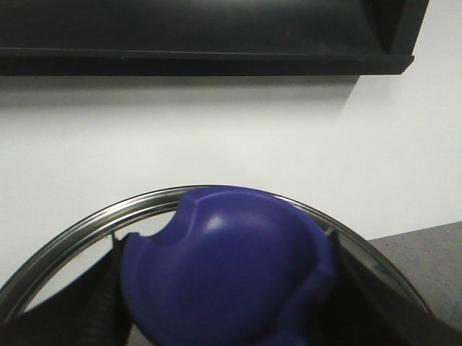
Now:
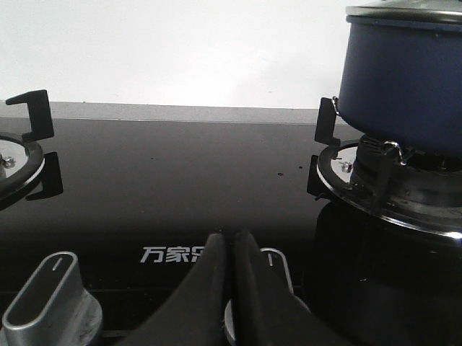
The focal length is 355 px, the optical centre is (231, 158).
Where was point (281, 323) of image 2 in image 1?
on the gripper
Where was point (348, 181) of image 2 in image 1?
out of view
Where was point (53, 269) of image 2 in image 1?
out of view
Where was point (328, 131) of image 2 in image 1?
out of view
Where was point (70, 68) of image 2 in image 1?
out of view
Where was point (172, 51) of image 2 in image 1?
out of view
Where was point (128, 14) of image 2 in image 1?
out of view
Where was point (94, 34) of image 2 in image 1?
out of view
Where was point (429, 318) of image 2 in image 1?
out of view
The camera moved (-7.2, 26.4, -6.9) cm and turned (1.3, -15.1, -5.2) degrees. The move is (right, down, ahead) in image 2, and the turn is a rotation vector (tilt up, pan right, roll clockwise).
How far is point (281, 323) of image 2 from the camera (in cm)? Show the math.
In image 1: it moves with the camera, so can't triangulate
Depth by eye ≈ 6.8 cm
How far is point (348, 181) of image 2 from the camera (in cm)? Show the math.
In image 1: out of view, so can't triangulate
Depth by eye ≈ 31.0 cm
